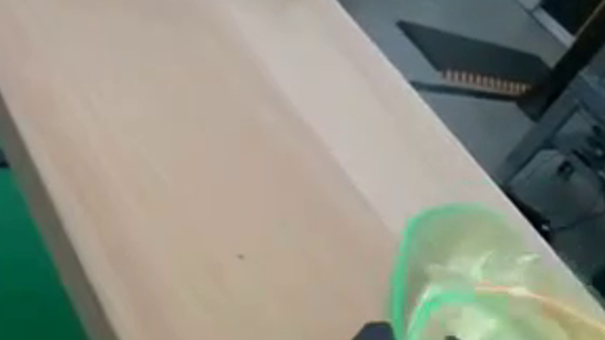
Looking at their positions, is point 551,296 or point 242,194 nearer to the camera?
point 242,194

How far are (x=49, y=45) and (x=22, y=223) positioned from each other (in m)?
0.17

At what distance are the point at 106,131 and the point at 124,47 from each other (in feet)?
0.15

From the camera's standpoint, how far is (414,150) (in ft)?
0.87

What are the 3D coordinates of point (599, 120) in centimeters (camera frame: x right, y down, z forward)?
(113.7, -18.7, 254.7)

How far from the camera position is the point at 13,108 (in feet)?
0.58

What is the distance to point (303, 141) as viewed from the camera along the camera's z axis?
0.741ft

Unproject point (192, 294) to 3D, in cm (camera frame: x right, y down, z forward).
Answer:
(-2.5, 2.8, 15.3)

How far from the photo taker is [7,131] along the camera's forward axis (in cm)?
17.8

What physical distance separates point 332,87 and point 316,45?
3.3cm

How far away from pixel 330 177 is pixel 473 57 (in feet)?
11.66

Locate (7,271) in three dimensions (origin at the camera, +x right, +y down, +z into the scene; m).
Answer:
(-0.135, 0.047, 0.316)

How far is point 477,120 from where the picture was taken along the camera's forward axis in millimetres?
3061

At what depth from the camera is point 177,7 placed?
26.0 cm

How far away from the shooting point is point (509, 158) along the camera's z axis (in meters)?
2.75

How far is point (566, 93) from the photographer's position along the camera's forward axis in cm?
253.8

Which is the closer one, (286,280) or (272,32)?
(286,280)

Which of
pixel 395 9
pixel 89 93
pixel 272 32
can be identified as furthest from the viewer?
pixel 395 9

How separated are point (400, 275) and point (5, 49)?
0.13 meters

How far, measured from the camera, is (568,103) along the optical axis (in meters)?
2.54

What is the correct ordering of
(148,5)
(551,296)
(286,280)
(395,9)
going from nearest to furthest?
(286,280), (551,296), (148,5), (395,9)
